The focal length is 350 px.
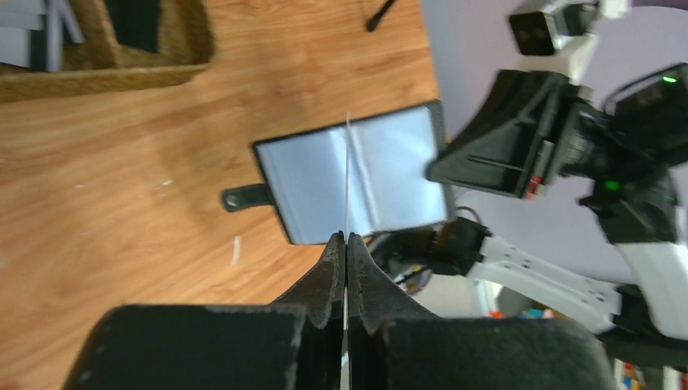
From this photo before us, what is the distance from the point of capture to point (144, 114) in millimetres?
328

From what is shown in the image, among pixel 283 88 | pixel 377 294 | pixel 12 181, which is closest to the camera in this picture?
pixel 377 294

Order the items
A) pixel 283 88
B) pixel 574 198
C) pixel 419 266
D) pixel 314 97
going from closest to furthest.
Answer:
1. pixel 283 88
2. pixel 314 97
3. pixel 419 266
4. pixel 574 198

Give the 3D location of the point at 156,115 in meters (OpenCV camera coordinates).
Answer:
(-0.188, -0.080, 0.336)

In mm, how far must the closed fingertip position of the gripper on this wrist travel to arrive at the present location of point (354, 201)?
134

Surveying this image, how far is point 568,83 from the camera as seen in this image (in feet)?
0.87

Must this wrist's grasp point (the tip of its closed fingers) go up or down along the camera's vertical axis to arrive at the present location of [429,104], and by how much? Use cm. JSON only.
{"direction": "up", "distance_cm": 8.6}

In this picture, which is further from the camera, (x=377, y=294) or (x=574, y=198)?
(x=574, y=198)

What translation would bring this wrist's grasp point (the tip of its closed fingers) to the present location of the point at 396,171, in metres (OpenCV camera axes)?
(0.037, -0.039, 0.122)

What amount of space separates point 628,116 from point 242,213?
384mm

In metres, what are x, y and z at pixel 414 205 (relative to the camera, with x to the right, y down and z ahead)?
(0.052, 0.006, 0.283)

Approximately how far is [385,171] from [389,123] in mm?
36

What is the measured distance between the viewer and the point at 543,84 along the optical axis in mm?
262

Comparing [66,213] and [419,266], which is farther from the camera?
[419,266]

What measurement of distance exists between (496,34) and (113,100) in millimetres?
649

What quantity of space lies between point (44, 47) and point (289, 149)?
204mm

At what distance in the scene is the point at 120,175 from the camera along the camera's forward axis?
31.5cm

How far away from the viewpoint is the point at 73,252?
0.29 meters

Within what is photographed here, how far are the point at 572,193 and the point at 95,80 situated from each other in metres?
0.80

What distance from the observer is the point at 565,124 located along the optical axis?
0.27 metres

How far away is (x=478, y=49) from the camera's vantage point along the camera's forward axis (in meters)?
0.70

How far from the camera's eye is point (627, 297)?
1.584 feet

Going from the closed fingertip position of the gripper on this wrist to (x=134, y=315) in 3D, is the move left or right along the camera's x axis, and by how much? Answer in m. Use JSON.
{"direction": "left", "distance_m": 0.020}

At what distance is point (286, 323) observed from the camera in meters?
0.03

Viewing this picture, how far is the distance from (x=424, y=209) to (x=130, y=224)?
0.27 meters

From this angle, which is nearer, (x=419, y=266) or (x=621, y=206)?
(x=621, y=206)

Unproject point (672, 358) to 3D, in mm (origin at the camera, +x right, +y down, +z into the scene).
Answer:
(397, 198, 429)
